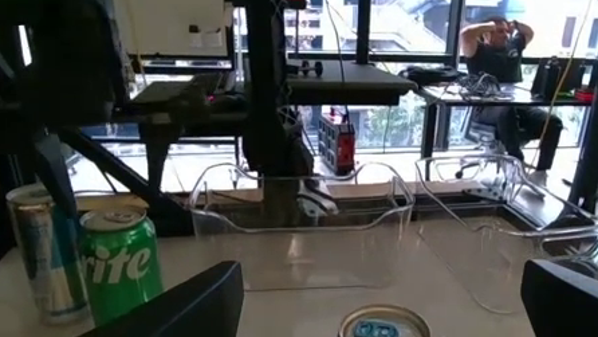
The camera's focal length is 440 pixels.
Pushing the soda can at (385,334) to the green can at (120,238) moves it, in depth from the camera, farther
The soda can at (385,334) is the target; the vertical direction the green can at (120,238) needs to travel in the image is down.
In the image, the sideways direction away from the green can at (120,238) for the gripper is right.
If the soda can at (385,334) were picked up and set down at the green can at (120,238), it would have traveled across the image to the left.
